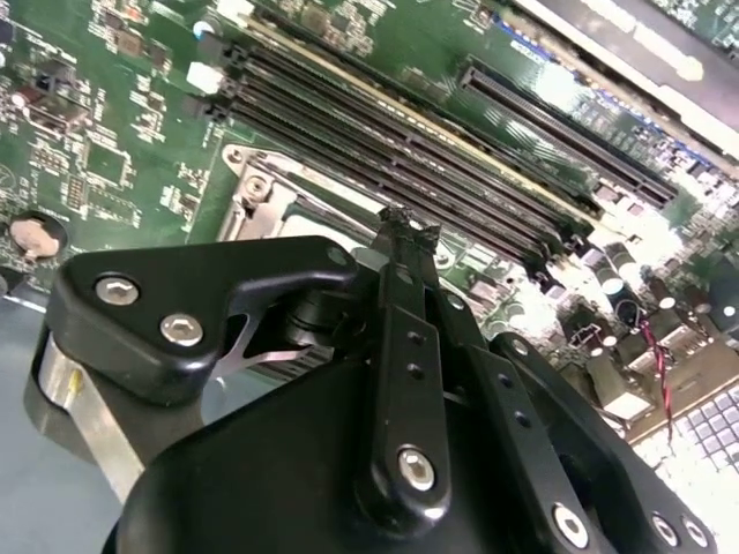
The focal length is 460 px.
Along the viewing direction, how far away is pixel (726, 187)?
16.9 centimeters.
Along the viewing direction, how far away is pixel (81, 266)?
7.3 centimeters.
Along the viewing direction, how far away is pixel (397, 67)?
15.1 centimeters.
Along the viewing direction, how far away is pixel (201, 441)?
6.0 centimeters.
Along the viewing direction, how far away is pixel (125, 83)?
16.1 centimeters.
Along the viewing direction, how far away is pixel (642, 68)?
8.4 centimeters.
